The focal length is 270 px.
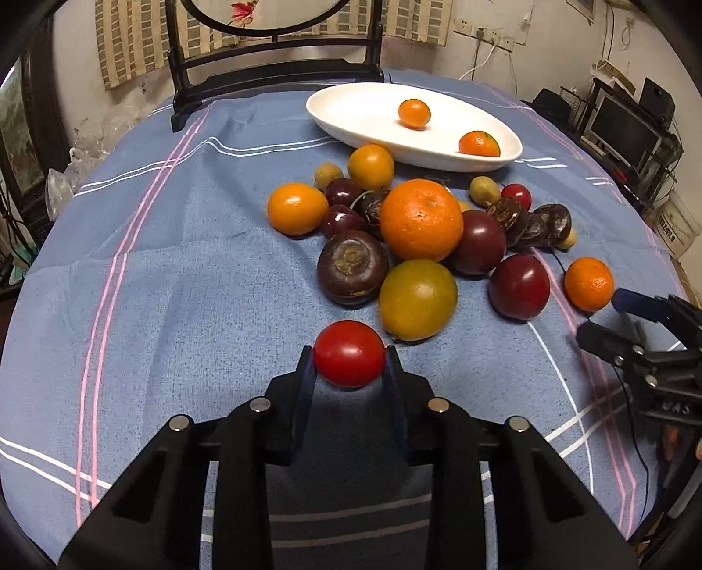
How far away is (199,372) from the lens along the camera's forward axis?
11.7cm

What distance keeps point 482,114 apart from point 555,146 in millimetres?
209

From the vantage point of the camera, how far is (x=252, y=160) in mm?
229

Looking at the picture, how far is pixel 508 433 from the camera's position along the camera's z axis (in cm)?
6.0

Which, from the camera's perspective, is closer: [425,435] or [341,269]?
[425,435]

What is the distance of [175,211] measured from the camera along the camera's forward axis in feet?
0.596

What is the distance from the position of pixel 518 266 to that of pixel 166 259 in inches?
8.72

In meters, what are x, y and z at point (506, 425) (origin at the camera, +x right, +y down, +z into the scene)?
(0.048, 0.042, 0.063)

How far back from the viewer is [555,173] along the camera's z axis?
26.7cm

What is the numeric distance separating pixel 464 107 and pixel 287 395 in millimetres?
420

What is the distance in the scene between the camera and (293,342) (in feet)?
0.430

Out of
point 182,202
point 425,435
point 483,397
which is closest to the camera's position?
point 425,435

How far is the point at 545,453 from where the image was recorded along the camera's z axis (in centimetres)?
4.9

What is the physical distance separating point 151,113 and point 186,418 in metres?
0.626

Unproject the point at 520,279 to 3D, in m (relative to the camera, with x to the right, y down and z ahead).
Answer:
(0.093, -0.005, 0.124)

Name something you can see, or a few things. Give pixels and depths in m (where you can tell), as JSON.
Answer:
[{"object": "big orange", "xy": [421, 218], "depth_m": 0.121}, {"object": "small red tomato", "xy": [349, 353], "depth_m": 0.105}, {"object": "white oval dish", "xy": [373, 119], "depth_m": 0.287}, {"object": "yellow-green fruit", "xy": [417, 299], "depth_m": 0.115}, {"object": "blue tablecloth", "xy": [176, 285], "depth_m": 0.146}, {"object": "round screen", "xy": [272, 13]}]

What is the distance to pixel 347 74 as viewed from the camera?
1.198 feet

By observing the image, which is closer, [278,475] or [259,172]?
[278,475]
